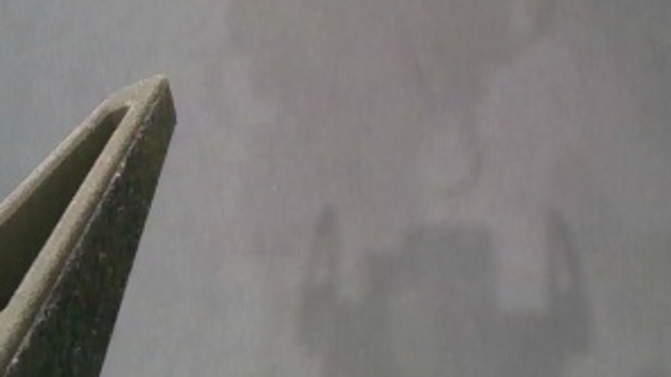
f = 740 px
(1) I need the actual distance from pixel (116, 371) to pixel (330, 375), not the on-screen one.
[1] 13mm
[2] 26mm
[3] 52mm
[4] 103mm
Solution: 4
(2) Estimate depth: pixel (622, 204).
[1] 171mm
[2] 86mm
[3] 337mm
Solution: 3
(3) the camera and pixel (579, 183) less than 500mm apart?
[1] Yes
[2] No
Solution: 1
(4) Compute the norm of the vector from pixel (161, 224) to pixel (579, 183).
[1] 393mm
[2] 201mm
Solution: 2
(5) Compute the depth of pixel (116, 371) in camera coordinates.
[1] 366mm
[2] 609mm
Solution: 1
(6) How far is pixel (330, 375) from where the picture was taken?
[1] 636mm
[2] 354mm
Solution: 2
(7) What depth would a depth sensor at the camera report for pixel (161, 224)?
[1] 364mm
[2] 635mm
Solution: 1
